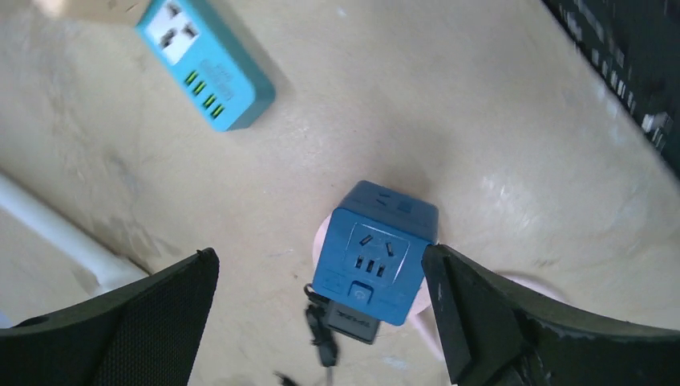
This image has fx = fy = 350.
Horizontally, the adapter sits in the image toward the left.
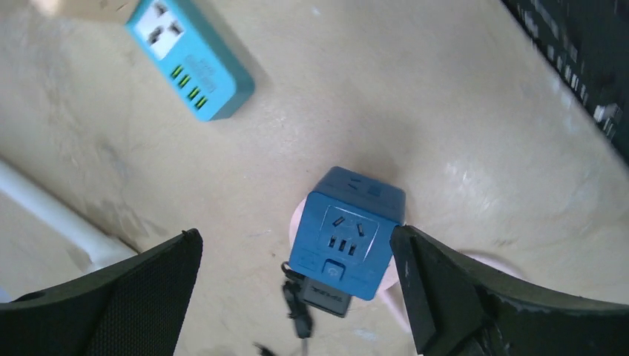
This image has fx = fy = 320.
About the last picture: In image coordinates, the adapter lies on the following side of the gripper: left.
